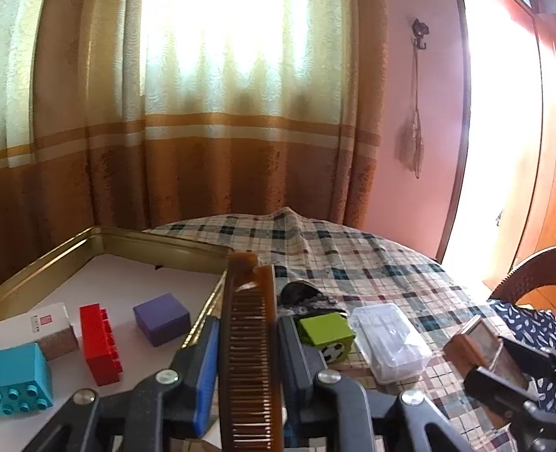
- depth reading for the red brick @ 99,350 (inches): 5.6
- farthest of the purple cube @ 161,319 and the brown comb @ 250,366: purple cube
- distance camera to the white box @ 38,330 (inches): 5.6
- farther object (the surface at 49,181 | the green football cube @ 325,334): surface at 49,181
